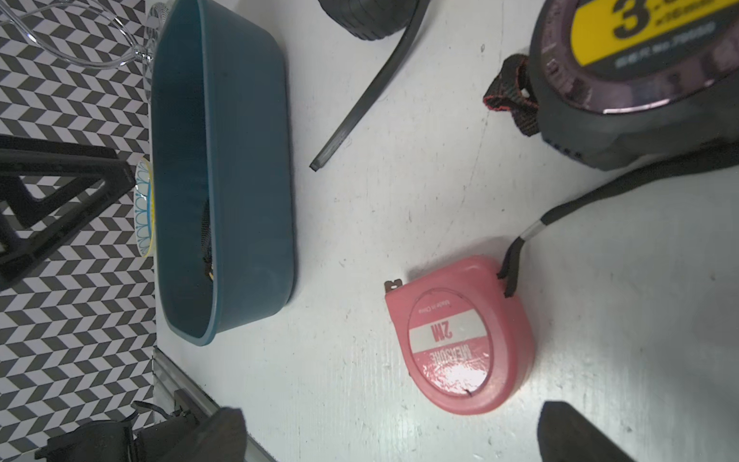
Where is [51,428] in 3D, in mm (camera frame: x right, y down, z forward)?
(-556, 320, 549)

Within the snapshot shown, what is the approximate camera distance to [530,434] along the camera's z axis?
5.19 inches

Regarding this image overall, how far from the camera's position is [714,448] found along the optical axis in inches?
3.80

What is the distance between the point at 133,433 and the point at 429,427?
0.406 meters

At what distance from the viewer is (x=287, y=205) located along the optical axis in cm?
23.1

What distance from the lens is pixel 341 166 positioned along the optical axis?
0.207 m

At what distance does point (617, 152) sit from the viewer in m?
0.086

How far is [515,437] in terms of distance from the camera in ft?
0.447

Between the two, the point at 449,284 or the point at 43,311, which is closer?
the point at 449,284

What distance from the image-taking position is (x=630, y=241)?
10.8 cm

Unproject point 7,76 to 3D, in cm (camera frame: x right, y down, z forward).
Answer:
(-58.9, -23.4, 50.9)

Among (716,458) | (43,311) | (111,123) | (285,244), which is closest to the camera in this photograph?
(716,458)

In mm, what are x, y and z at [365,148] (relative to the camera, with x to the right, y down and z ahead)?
(-2, -45, 191)

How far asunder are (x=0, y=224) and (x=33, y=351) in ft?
1.855

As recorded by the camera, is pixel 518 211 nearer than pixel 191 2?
Yes

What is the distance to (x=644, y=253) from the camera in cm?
10.5

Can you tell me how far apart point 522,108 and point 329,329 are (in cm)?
16.9

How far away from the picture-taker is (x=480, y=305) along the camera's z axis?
0.406ft

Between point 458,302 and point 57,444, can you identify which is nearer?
point 458,302

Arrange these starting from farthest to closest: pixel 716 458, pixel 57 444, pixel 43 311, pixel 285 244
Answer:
pixel 43 311
pixel 57 444
pixel 285 244
pixel 716 458

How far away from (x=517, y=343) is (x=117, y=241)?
2.426ft

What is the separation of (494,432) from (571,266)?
0.076 meters

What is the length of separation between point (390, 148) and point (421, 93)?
0.100 feet
